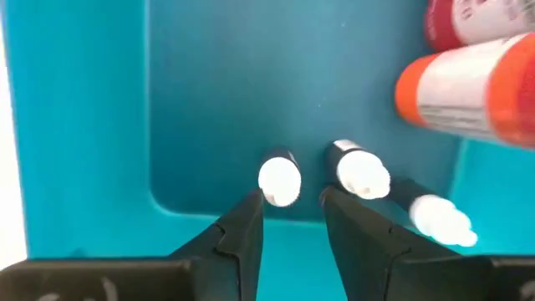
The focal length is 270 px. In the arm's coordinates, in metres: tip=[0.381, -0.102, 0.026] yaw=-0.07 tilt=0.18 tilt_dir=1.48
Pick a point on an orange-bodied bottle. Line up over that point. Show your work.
Orange-bodied bottle: at (468, 88)
Where the gripper would land: (294, 197)
Error right in the picture: about 0.056 m
Error up in the picture: about 0.043 m
Picture right, in the arm's axes = (cos(yaw), sin(yaw)) = (cos(-0.07), sin(-0.07)) = (0.998, -0.070)
Picture up, in the arm's axes = (-sin(yaw), cos(yaw)) = (0.070, 0.998)
Move = error right * picture right + error up * picture up = 0.056 * (0.998, -0.070) + 0.043 * (0.070, 0.998) = (0.059, 0.039) m
Target = tip + move = (0.381, -0.102) + (0.059, 0.039) = (0.440, -0.063) m
Distance to move = sqrt(0.059^2 + 0.039^2) = 0.071 m
Already lined up (within 0.02 m)? 0.071 >= 0.02, so no
